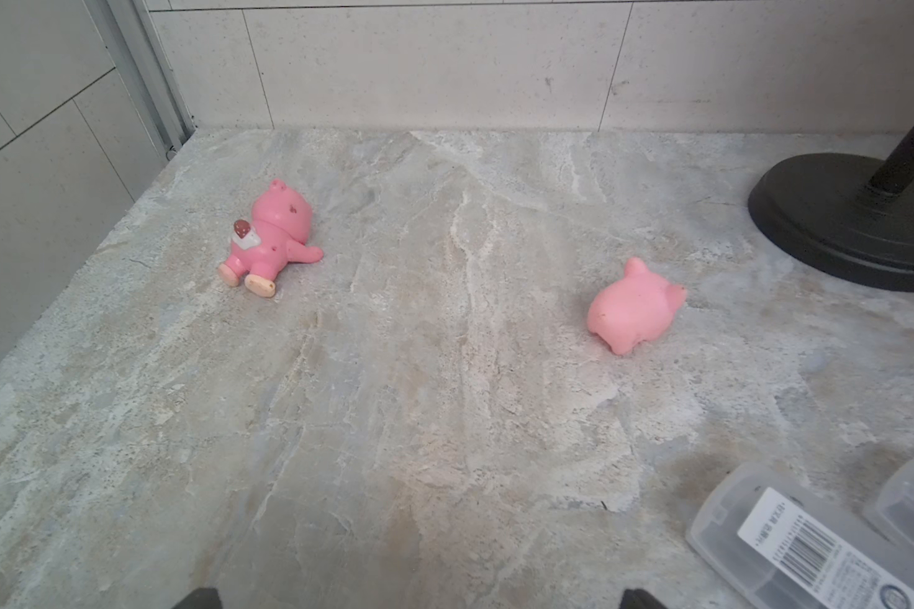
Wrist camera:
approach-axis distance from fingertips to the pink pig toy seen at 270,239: 18 centimetres
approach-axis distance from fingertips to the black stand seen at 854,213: 19 centimetres
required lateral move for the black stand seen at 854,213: Right
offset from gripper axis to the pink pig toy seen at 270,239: Left 8 centimetres, up 4 centimetres
